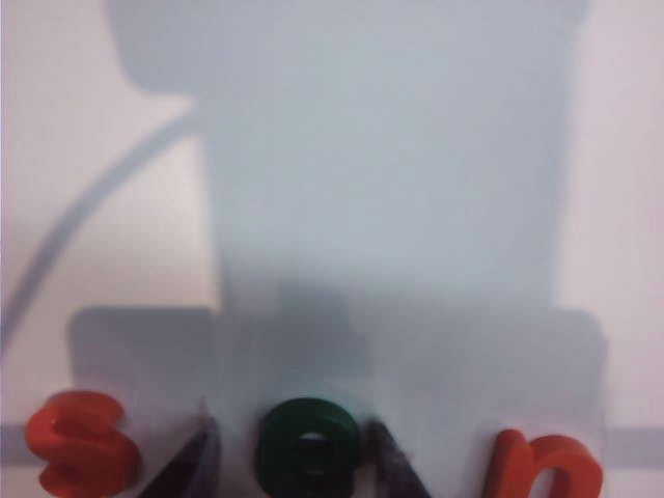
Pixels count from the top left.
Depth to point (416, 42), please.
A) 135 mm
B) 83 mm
B)
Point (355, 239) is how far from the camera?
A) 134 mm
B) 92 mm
B)
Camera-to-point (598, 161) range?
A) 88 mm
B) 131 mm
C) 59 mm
A)
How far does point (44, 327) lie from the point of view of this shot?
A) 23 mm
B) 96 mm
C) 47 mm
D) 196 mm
B)
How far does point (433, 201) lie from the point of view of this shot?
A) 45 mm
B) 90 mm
B)
